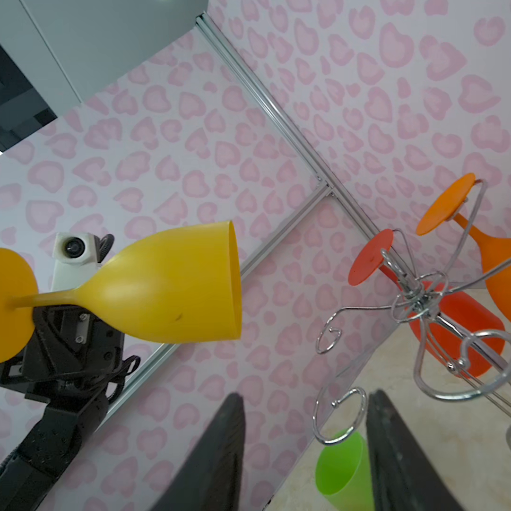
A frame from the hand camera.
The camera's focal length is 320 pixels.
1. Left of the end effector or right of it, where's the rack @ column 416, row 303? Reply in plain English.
Looks like right.
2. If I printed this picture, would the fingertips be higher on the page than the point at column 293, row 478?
Yes.
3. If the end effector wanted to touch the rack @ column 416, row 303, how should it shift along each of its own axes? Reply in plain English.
Move the gripper 0.097 m to the right, 0.081 m down and 0.145 m forward.
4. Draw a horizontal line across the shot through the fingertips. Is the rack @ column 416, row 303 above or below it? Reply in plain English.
In the shot, the rack @ column 416, row 303 is above the fingertips.
